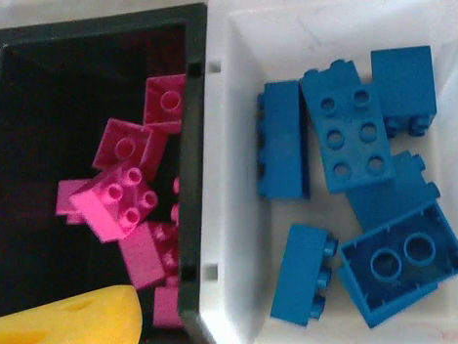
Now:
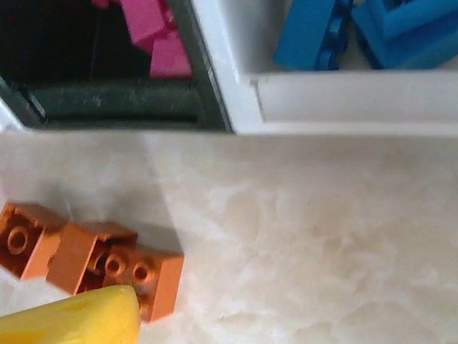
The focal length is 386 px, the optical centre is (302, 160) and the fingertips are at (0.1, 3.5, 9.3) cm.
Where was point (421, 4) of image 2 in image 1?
[398, 302]
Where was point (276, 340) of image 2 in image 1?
out of view
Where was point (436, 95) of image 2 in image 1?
out of view
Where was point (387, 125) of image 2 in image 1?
out of view
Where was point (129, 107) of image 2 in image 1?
out of view
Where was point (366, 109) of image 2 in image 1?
out of view
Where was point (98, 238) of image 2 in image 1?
out of view
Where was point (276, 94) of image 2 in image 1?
out of view
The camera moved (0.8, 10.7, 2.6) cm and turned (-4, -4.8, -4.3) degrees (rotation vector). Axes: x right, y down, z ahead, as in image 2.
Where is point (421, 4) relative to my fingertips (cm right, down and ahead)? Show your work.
Match in image 1: (398, 302)
Lens distortion: small
With the camera's turn undone = (398, 302) rotated by (4, 4.8, 4.3) degrees = (420, 283)
Disparity in y = 283 - 4 = 279 px
Pixels from centre = 283 - 160 = 123 px
Depth = (focal length * move down - pixels from centre * move ahead) / disparity = (386 * 10.7 - 123 * 2.6) / 279 = (4130.2 - 319.8) / 279 = 3810.4 / 279 = 13.7 cm
Right of the camera = (x - centre x) * depth / focal length = (421 - 302) * 13.7 / 386 = 4.2 cm
Down from the camera = (y - centre y) * depth / focal length = (4 - 160) * 13.7 / 386 = -5.5 cm
From the fingertips = (right, down, depth) - fingertips = (4.2, -5.5, 13.7) - (0.1, 3.5, 9.3) = (4.1, -9.0, 4.4) cm
Would closing now pinch that exact spot? no
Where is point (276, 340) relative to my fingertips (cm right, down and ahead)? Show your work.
Match in image 1: out of view, so can't triangulate
Depth by eye ≈ 18.7 cm
Right of the camera = (x - centre x) * depth / focal length = (276 - 302) * 18.7 / 386 = -1.3 cm
Down from the camera = (y - centre y) * depth / focal length = (340 - 160) * 18.7 / 386 = 8.7 cm
From the fingertips = (right, down, depth) - fingertips = (-1.3, 8.7, 18.7) - (0.1, 3.5, 9.3) = (-1.4, 5.2, 9.4) cm
Would closing now pinch that exact spot? no
